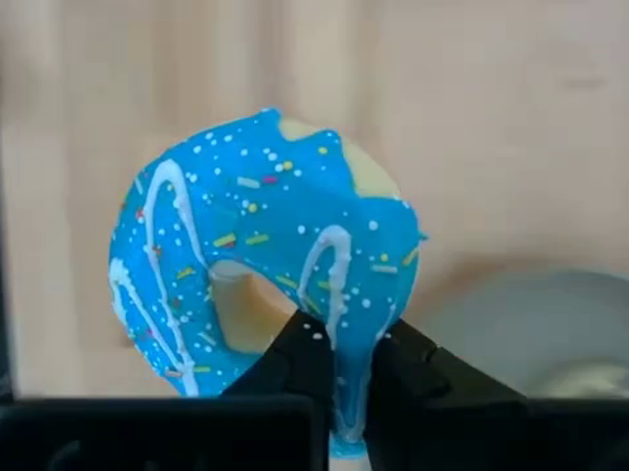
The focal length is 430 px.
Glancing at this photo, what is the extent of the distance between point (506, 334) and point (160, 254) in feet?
0.660

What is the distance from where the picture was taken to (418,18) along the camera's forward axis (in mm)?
222

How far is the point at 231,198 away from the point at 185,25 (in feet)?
0.609

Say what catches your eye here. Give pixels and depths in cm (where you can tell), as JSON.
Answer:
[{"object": "blue sprinkled donut", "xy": [264, 249], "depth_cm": 8.8}, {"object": "ring", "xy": [338, 326]}]

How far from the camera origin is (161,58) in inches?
9.15

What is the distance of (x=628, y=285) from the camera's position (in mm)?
226

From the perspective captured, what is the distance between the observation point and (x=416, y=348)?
0.075 meters

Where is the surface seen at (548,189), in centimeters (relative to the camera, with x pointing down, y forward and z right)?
(-2.5, 22.8, 12.4)

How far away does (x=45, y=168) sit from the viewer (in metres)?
0.244

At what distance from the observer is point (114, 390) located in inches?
10.13

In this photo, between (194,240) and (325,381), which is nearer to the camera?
(325,381)

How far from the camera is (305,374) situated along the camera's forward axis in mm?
65

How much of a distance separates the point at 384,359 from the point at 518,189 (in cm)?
18.8

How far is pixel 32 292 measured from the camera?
25.3cm

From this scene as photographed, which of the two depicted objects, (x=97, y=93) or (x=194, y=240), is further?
(x=97, y=93)

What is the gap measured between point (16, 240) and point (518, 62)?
11.93 inches

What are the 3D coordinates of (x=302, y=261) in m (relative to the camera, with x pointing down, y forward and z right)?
(0.005, 0.085, -0.003)

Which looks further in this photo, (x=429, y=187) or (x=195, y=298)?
(x=429, y=187)
